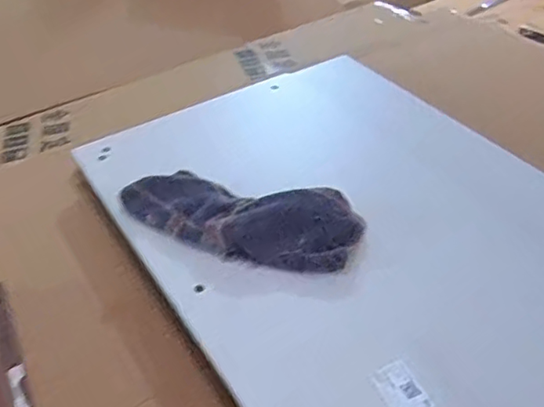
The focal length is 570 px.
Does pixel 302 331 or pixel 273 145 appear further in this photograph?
pixel 273 145

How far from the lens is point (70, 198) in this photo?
2.923ft

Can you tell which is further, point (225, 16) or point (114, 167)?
point (225, 16)

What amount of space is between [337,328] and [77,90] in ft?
3.789

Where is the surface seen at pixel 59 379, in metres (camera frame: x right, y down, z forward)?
(-0.245, 0.203, 0.689)

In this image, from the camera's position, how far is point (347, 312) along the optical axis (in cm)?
64.3

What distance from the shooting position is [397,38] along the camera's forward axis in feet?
5.056

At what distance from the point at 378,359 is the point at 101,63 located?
119.8 cm

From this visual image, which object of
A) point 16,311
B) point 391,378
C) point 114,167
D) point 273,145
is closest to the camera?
point 391,378

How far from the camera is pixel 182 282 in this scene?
696 millimetres

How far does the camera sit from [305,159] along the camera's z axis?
1.025 meters

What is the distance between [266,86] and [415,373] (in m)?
0.583

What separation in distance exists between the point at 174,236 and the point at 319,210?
0.619 ft

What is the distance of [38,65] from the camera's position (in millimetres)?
1471

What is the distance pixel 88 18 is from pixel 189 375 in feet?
3.614

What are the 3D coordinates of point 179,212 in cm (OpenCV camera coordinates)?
(-11.8, 1.1, 74.5)

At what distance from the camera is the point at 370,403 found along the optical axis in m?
0.575

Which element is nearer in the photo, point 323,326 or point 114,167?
point 323,326

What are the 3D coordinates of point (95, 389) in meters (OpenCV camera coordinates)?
(-0.200, 0.210, 0.678)

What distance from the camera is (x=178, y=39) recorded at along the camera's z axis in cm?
154.7

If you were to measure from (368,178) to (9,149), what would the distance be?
24.95 inches

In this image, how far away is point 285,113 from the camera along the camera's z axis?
1014mm

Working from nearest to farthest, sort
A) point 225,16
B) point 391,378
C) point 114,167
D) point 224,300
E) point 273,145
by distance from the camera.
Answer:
point 391,378, point 224,300, point 114,167, point 273,145, point 225,16
